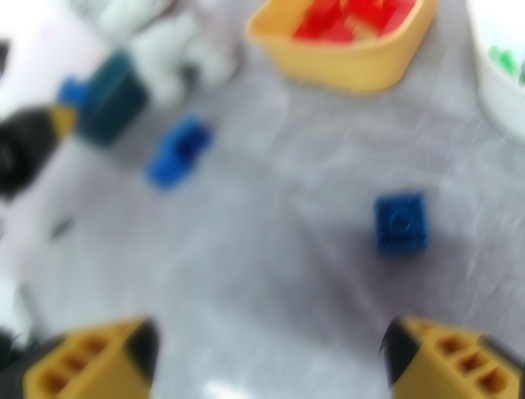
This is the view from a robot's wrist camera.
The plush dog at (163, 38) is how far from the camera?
From the viewpoint of this photo, the plush dog at (163, 38) is 249 millimeters away.
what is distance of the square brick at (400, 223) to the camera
The estimated depth of the square brick at (400, 223) from the camera is 156 millimeters.
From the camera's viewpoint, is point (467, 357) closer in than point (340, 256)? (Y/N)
Y
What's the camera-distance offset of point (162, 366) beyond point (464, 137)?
In this image, point (162, 366) is behind point (464, 137) by roughly 27 millimeters.
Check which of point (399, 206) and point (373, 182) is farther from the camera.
For point (399, 206) versus point (373, 182), the deeper object is point (373, 182).
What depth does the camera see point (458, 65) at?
The estimated depth of point (458, 65) from the camera is 191 millimeters.
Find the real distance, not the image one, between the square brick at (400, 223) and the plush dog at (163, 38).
The direct distance between the square brick at (400, 223) and the plush dog at (163, 38) works out to 292 millimeters.
